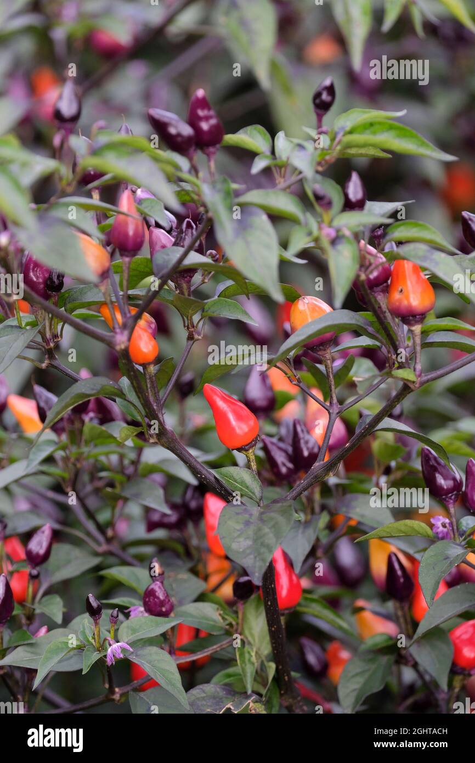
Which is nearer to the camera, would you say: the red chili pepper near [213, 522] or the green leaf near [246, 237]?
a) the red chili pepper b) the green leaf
b)
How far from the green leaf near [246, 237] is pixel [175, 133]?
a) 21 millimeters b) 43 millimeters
b)
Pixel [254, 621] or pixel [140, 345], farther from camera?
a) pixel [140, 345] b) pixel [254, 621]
b)
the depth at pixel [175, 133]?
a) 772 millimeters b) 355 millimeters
b)
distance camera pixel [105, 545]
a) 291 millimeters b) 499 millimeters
b)
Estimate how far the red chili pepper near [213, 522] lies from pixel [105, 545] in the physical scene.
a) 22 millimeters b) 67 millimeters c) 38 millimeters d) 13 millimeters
b)
